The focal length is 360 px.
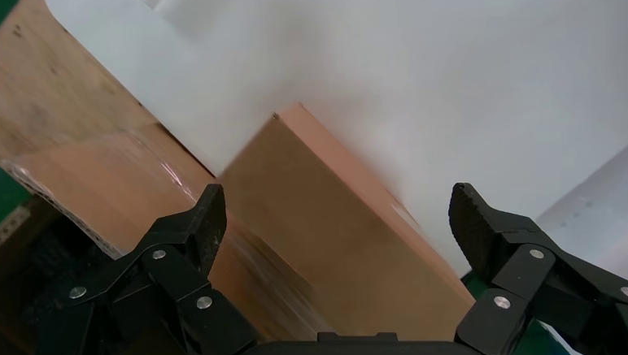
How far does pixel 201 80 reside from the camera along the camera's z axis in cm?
39.0

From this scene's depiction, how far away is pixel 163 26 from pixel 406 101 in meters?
0.280

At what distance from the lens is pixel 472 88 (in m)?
0.413

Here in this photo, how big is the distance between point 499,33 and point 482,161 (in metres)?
0.149

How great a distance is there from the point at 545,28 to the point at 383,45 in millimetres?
186

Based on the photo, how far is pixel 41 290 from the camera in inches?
15.62

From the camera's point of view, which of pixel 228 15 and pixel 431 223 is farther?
pixel 431 223

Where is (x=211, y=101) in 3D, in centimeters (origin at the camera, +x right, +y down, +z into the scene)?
(-11.6, -8.6, 39.8)

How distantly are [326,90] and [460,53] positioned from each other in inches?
6.18

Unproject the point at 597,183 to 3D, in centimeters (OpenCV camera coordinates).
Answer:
(65.3, 1.3, 81.7)

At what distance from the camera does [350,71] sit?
39.7 centimetres

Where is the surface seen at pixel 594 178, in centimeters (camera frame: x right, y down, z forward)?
(64.3, 0.2, 81.4)

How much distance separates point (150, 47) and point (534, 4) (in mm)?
423

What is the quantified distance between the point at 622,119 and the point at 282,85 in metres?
0.417

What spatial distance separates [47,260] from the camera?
1.279 ft

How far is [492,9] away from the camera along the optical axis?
38.9 centimetres

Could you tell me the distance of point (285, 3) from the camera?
1.216ft

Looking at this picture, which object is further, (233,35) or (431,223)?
(431,223)

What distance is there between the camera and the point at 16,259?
15.43 inches

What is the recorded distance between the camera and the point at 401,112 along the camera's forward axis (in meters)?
0.416
